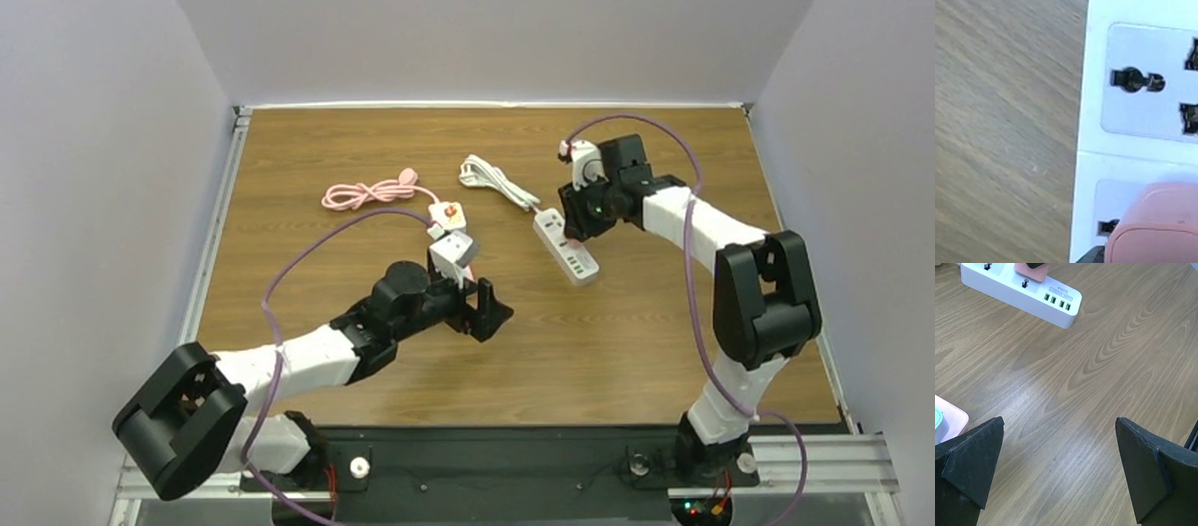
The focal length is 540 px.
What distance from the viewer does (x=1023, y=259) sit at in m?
0.219

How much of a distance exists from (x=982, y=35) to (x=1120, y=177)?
3.14 inches

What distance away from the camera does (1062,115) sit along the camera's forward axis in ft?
0.678

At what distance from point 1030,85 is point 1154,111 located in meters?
0.060

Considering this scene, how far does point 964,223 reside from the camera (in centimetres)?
22.5

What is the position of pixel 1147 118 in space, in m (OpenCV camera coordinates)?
(0.025, -0.004, 0.166)

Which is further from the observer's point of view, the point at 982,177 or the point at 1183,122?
the point at 982,177

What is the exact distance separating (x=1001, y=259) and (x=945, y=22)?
9.4cm

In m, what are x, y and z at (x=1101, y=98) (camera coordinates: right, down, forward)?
(0.011, -0.010, 0.170)

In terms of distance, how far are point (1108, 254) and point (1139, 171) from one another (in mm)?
46

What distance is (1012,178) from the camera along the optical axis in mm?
216

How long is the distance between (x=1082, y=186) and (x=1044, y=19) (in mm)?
66

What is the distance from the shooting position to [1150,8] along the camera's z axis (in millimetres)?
162

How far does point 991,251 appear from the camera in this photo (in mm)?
223

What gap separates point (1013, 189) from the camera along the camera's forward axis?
21.7 cm

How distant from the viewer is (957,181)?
0.223m

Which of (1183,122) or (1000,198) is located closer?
(1183,122)

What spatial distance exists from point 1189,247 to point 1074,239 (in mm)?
63

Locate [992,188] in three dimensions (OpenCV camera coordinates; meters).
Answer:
(-0.028, 0.023, 0.219)

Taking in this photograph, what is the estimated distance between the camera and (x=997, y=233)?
0.725 ft
